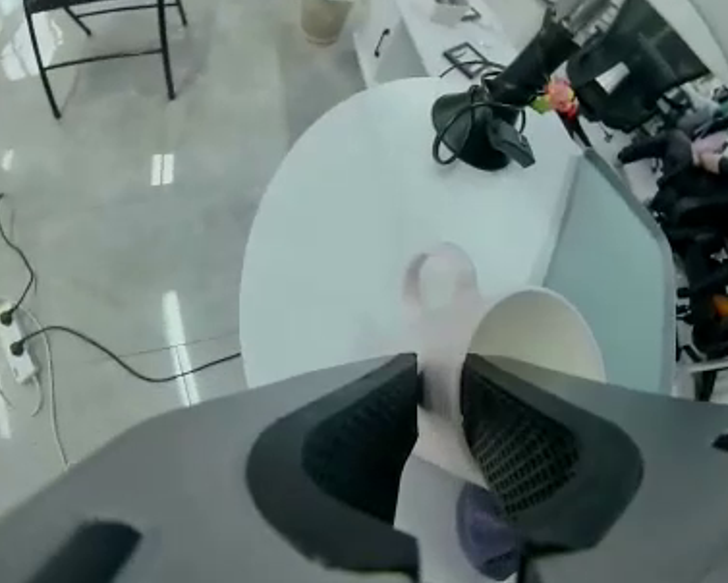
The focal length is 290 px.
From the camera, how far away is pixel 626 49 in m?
0.644

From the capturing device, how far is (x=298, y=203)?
18.5 cm

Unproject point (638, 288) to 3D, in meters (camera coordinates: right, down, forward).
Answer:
(0.337, 0.017, 0.271)

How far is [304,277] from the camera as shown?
17.8cm

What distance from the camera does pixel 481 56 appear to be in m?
0.625

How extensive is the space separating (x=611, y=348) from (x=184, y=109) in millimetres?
1200

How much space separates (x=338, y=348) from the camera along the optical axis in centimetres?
17.5

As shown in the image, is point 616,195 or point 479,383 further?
point 616,195

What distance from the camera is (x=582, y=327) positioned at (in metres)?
0.112

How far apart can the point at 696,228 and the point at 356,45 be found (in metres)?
1.943

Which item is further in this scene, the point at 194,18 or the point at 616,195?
the point at 194,18

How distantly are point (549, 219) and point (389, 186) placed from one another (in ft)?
0.570

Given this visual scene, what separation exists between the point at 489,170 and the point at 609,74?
4.587 feet

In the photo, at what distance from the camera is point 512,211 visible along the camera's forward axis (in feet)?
0.773

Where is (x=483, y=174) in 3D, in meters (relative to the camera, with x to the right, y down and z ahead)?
(0.107, -0.105, 0.235)

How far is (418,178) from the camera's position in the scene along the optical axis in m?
0.214

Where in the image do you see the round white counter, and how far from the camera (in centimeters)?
(342, 226), 19.0 centimeters

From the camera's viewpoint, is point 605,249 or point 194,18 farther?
point 194,18

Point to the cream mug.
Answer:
[532,336]
